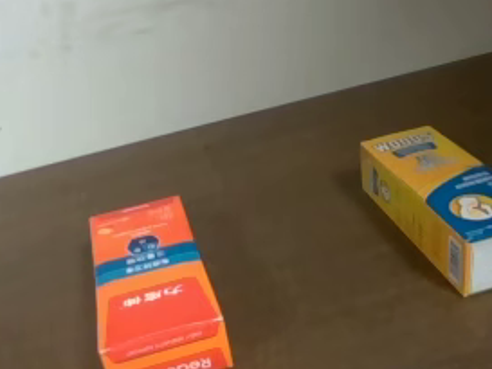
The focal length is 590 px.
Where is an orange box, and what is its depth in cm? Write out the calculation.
Location: (163, 344)
Endpoints: (97, 309), (207, 281)
Span in the image = √((207 − 97)² + (309 − 281)²) = 114 px
Physical span ≈ 6.6 cm
Depth = focal length × physical span ÷ span in the image = 590 × 6.6 ÷ 114 = 34.2 cm
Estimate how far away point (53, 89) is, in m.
0.61
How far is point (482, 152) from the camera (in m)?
0.48
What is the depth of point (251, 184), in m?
0.51
